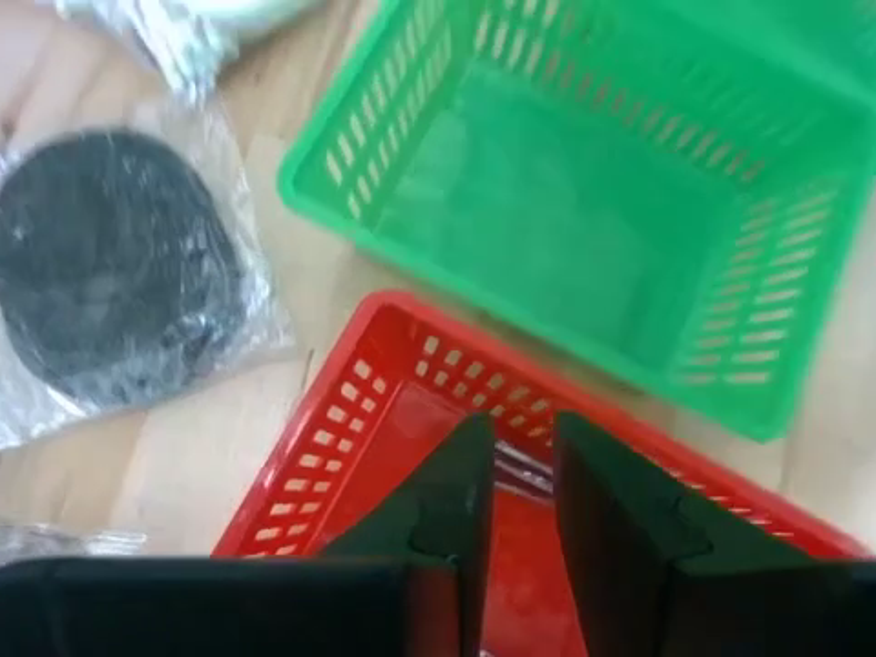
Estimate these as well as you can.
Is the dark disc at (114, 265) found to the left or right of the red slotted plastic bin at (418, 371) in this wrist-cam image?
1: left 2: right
1: left
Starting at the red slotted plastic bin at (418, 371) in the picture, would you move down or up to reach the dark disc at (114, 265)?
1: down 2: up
2: up
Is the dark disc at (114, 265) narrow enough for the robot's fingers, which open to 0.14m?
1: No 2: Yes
2: Yes
